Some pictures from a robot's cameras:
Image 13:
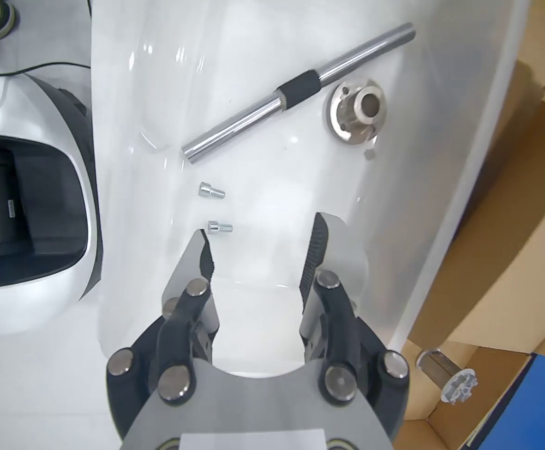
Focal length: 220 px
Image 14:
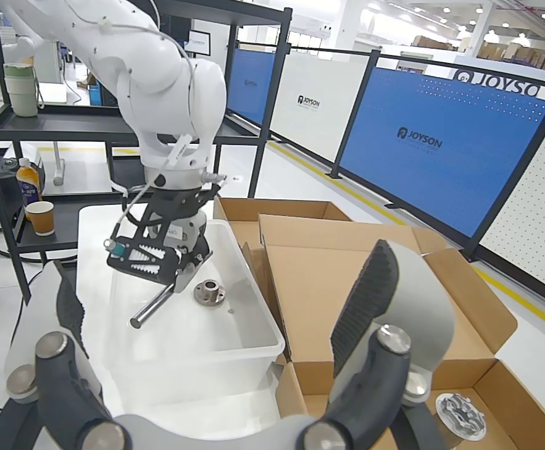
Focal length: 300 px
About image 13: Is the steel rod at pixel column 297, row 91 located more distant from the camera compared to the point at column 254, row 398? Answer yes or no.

Yes.

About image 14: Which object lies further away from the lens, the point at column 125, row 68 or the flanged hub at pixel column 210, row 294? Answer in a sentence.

The flanged hub at pixel column 210, row 294 is more distant.

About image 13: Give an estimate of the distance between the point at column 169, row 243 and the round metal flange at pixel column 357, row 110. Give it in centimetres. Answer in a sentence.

They're about 20.7 cm apart.

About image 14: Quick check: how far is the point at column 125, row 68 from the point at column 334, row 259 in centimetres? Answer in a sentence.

My estimate is 42.3 cm.

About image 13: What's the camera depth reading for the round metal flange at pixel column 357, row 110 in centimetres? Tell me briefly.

18.4 cm from the camera.

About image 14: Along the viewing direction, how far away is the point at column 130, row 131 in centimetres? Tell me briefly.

Roughly 86.3 cm.

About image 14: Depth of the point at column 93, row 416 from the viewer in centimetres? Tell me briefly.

5.7 cm or so.

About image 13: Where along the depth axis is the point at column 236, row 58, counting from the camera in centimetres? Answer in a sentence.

The camera is 18.1 cm from the point at column 236, row 58.

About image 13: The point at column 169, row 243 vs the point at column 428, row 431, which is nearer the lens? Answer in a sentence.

The point at column 169, row 243 is closer to the camera.

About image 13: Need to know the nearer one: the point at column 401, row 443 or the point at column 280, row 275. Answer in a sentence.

Pretty sure it's the point at column 280, row 275.

